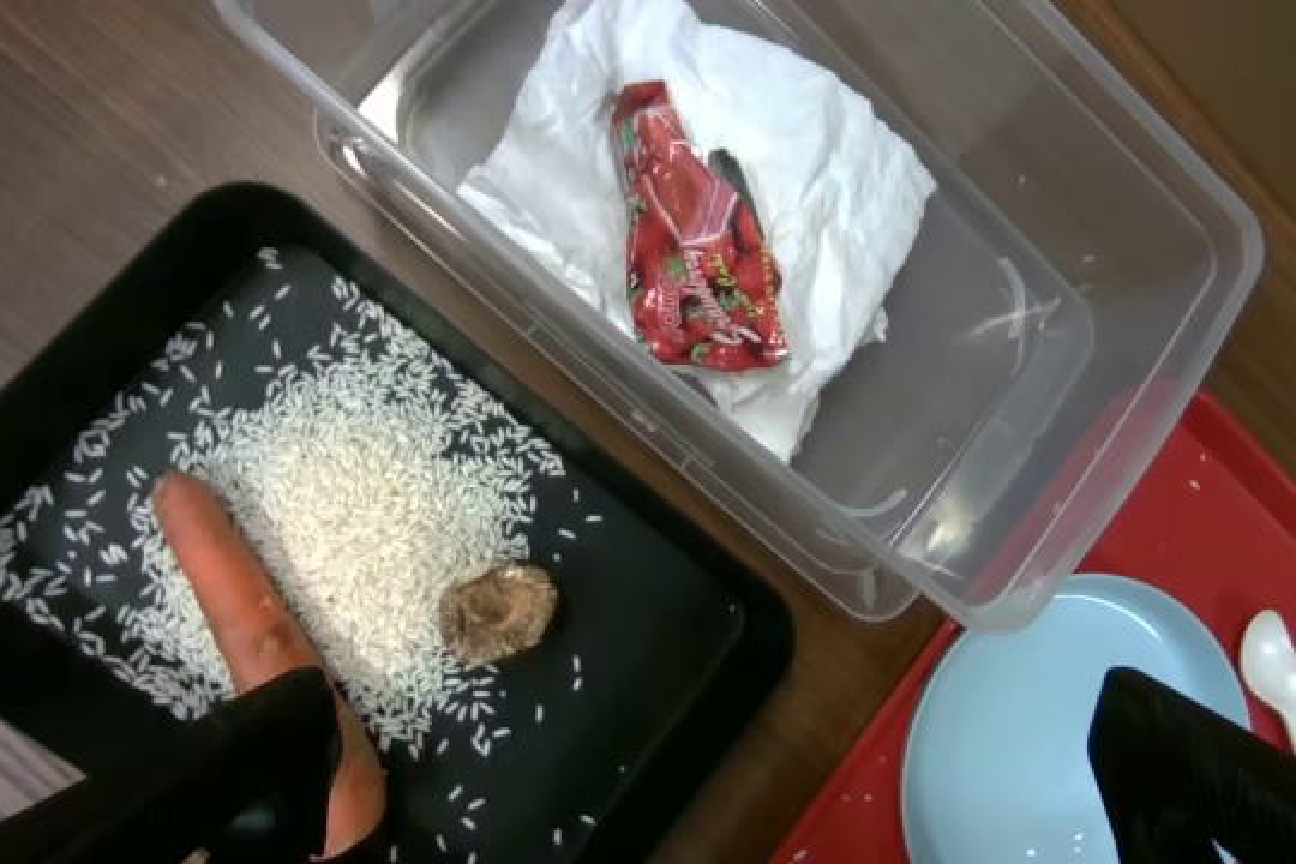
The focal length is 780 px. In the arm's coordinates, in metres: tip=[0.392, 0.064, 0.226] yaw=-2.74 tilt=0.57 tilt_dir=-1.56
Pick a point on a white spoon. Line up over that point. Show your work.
White spoon: at (1273, 668)
Spot straight below the gripper: (586, 548)
Error right in the image ≈ 0.342 m
Error up in the image ≈ -0.063 m
Image right, in the arm's axes = (cos(yaw), sin(yaw)) = (cos(-2.74), sin(-2.74)) = (-0.920, -0.391)
Image up, in the arm's axes = (-sin(yaw), cos(yaw)) = (0.391, -0.920)
Move = error right * image right + error up * image up = 0.342 * (-0.920, -0.391) + (-0.063) * (0.391, -0.920) = (-0.339, -0.076) m
Target = tip + move = (0.392, 0.064) + (-0.339, -0.076) = (0.053, -0.012) m
Length of the move = sqrt((-0.339)^2 + (-0.076)^2) = 0.347 m
Already lined up (within 0.02 m)? 0.347 >= 0.02, so no
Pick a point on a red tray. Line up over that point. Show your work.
Red tray: at (1218, 531)
Spot straight below the gripper: (586, 548)
Error right in the image ≈ 0.319 m
Error up in the image ≈ 0.006 m
Image right, in the arm's axes = (cos(yaw), sin(yaw)) = (cos(-2.74), sin(-2.74)) = (-0.920, -0.391)
Image up, in the arm's axes = (-sin(yaw), cos(yaw)) = (0.391, -0.920)
Move = error right * image right + error up * image up = 0.319 * (-0.920, -0.391) + 0.006 * (0.391, -0.920) = (-0.291, -0.130) m
Target = tip + move = (0.392, 0.064) + (-0.291, -0.130) = (0.101, -0.066) m
Length of the move = sqrt((-0.291)^2 + (-0.130)^2) = 0.319 m
Already lined up (within 0.02 m)? 0.319 >= 0.02, so no
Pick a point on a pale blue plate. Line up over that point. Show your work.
Pale blue plate: at (999, 793)
Spot straight below the gripper: (586, 548)
Error right in the image ≈ 0.191 m
Error up in the image ≈ -0.115 m
Image right, in the arm's axes = (cos(yaw), sin(yaw)) = (cos(-2.74), sin(-2.74)) = (-0.920, -0.391)
Image up, in the arm's axes = (-sin(yaw), cos(yaw)) = (0.391, -0.920)
Move = error right * image right + error up * image up = 0.191 * (-0.920, -0.391) + (-0.115) * (0.391, -0.920) = (-0.221, 0.031) m
Target = tip + move = (0.392, 0.064) + (-0.221, 0.031) = (0.171, 0.095) m
Length of the move = sqrt((-0.221)^2 + 0.031^2) = 0.223 m
Already lined up (within 0.02 m)? 0.223 >= 0.02, so no
